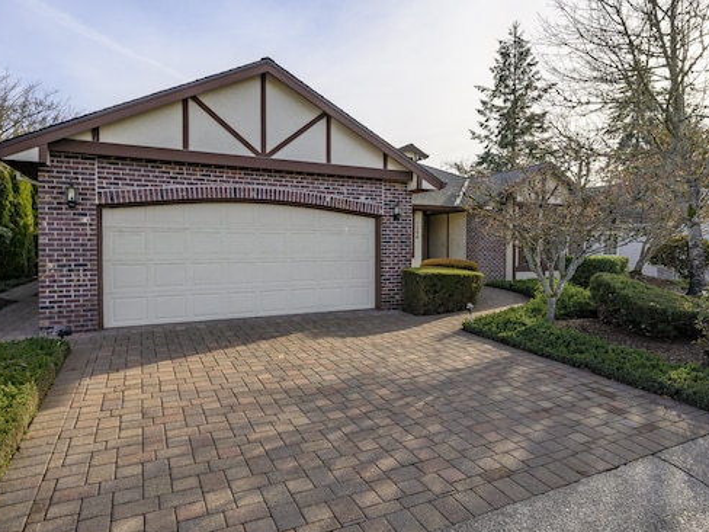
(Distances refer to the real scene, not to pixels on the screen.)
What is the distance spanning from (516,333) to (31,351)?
6302 mm

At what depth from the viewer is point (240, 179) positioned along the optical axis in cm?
830

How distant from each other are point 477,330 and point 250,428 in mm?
4572

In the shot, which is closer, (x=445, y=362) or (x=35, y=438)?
(x=35, y=438)

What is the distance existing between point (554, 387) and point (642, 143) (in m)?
9.79

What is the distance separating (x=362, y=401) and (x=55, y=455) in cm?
246

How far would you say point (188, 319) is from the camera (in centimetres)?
825

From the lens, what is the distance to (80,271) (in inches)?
293

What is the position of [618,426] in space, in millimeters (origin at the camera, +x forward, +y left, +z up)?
(3921, -2301, -1395)

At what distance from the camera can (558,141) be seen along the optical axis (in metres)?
10.2

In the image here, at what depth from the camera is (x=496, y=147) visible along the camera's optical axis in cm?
2876

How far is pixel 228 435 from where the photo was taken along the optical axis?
381 centimetres

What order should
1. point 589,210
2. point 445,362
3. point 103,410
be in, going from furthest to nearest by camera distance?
point 589,210 → point 445,362 → point 103,410

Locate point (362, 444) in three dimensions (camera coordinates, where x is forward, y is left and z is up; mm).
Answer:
(3621, -70, -1379)

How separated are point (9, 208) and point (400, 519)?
57.7 feet

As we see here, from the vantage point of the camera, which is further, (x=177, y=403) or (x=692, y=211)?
(x=692, y=211)

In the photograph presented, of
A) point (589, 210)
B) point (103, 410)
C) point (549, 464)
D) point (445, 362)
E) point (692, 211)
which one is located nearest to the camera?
point (549, 464)

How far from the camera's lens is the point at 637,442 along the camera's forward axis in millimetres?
3610

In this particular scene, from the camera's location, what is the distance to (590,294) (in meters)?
8.03

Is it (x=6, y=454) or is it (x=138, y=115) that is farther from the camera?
(x=138, y=115)

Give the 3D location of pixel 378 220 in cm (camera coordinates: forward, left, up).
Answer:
(962, -52, 97)

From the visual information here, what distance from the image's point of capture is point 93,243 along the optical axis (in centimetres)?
747

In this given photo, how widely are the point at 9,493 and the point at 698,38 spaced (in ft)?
42.6
